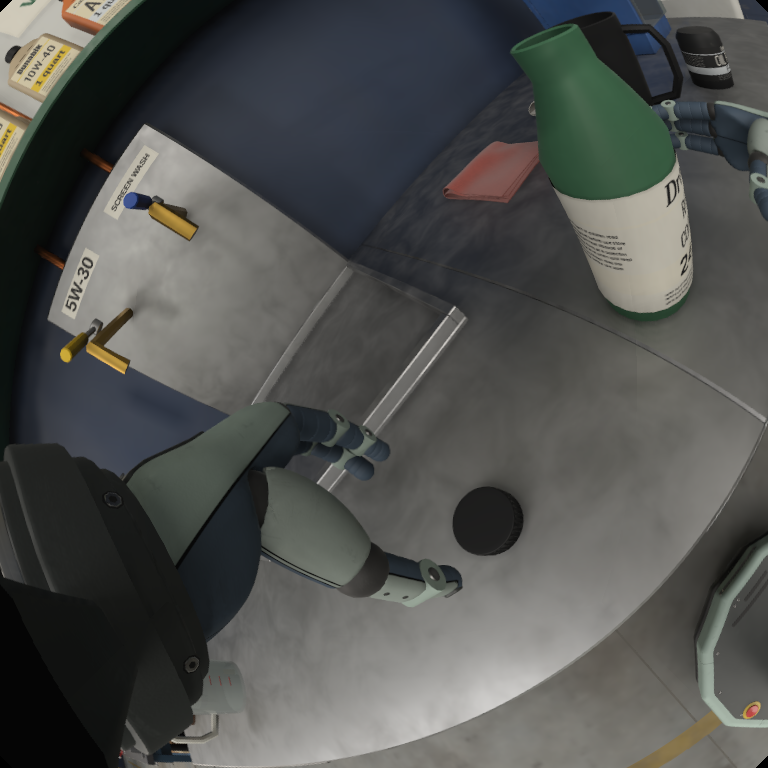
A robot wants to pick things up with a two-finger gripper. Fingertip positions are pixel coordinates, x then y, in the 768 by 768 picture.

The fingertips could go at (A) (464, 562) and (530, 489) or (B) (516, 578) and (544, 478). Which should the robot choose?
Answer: A

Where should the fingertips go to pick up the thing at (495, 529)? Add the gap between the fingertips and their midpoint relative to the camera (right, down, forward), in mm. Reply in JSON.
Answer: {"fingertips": [[478, 568], [501, 475]], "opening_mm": 71, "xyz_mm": [77, 99, 208]}

